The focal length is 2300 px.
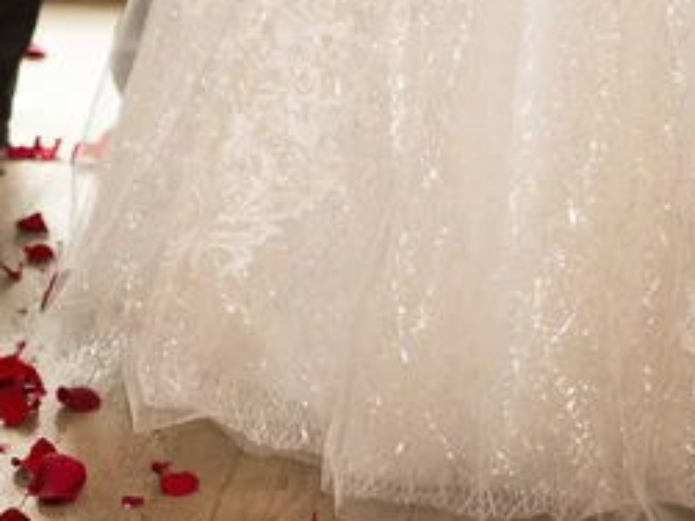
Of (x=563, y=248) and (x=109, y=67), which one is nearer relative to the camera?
(x=563, y=248)

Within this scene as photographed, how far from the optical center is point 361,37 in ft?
6.65

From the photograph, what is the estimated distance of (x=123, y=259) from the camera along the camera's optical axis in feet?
7.25

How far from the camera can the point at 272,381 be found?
6.87 ft

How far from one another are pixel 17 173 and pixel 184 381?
74 centimetres

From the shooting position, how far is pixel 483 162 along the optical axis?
1971mm

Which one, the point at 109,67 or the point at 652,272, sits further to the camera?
the point at 109,67

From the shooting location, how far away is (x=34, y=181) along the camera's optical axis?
276 centimetres

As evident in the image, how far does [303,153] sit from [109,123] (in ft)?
1.36

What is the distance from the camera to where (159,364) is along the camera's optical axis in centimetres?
212

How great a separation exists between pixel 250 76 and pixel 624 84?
34 centimetres

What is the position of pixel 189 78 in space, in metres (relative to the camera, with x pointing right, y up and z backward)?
(-0.15, 0.17, -2.13)

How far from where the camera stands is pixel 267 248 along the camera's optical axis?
2071mm

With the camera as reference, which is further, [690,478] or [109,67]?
[109,67]

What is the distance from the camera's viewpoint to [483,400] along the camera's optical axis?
1970 mm

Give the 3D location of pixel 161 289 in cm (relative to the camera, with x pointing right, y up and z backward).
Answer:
(-17, -3, -212)

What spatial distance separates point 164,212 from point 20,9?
2.39 feet

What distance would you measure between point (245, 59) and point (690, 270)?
448 millimetres

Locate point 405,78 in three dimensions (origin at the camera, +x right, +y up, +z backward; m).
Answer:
(0.05, 0.16, -2.00)

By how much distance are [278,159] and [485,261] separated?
222mm

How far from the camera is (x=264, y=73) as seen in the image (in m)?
2.07
